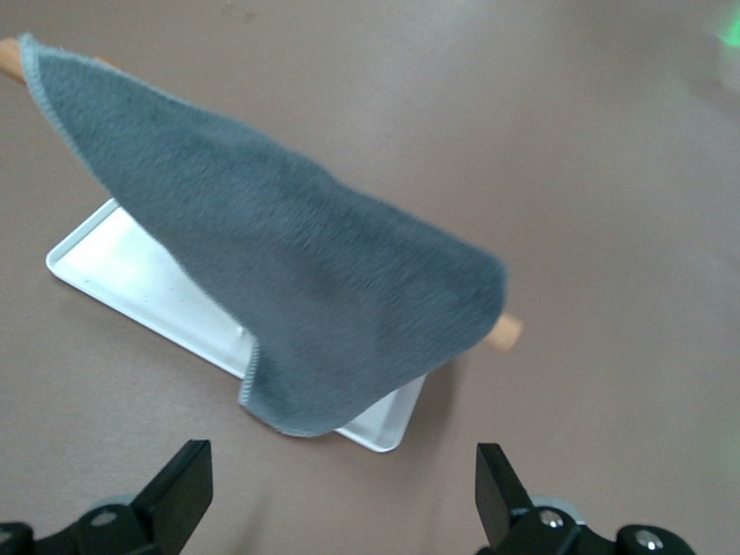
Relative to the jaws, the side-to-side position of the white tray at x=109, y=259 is 15.7 centimeters left.
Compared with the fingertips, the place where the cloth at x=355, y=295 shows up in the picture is higher.
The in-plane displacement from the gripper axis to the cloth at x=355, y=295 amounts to 0.3 centimeters right and 5.5 centimeters up.
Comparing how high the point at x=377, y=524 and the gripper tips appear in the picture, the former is lower.
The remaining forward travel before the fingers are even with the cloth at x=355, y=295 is 2.8 centimeters.
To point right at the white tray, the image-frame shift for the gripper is up.
